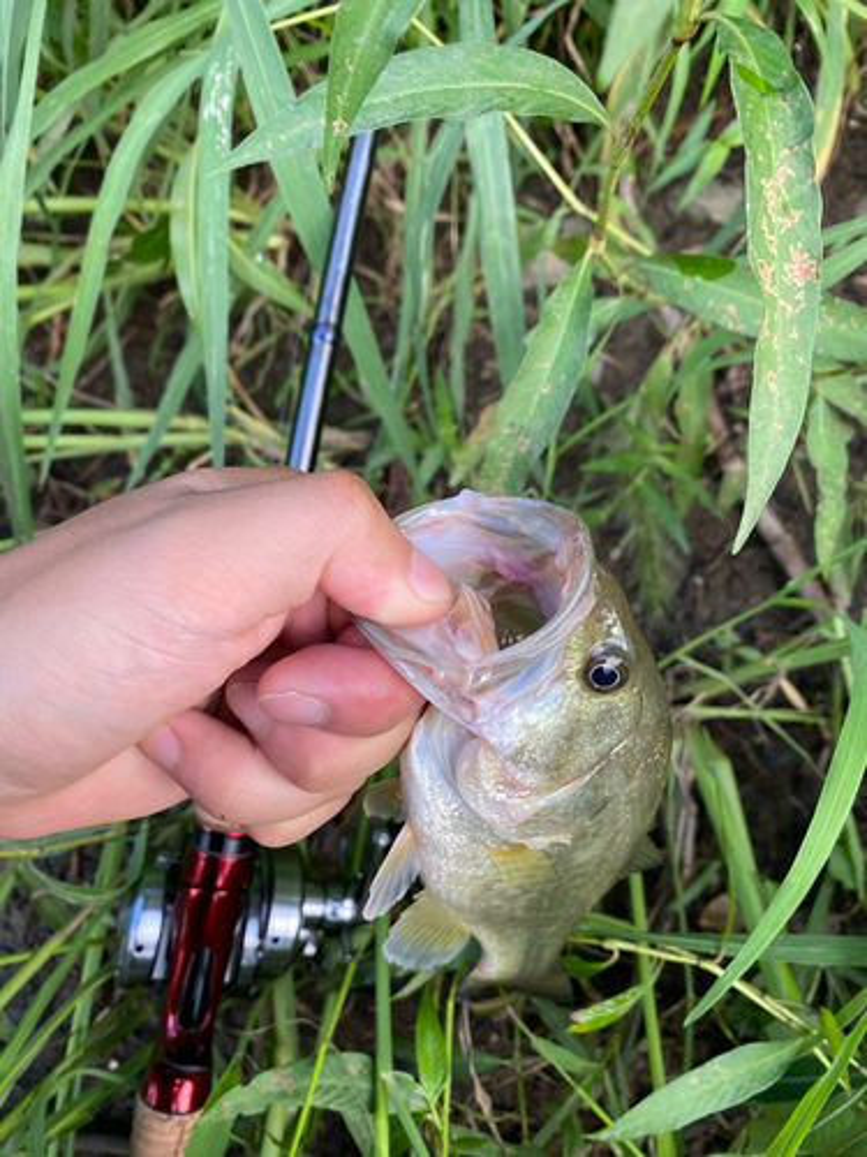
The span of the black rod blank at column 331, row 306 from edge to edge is 0.8 centimetres.
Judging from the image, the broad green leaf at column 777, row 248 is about 11.5 centimetres long.
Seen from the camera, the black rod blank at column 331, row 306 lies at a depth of 42.7 centimetres.
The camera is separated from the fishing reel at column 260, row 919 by 45.0 centimetres.
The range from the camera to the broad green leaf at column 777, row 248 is 30.6 centimetres.
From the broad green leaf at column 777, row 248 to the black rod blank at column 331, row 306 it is 16.5 centimetres.
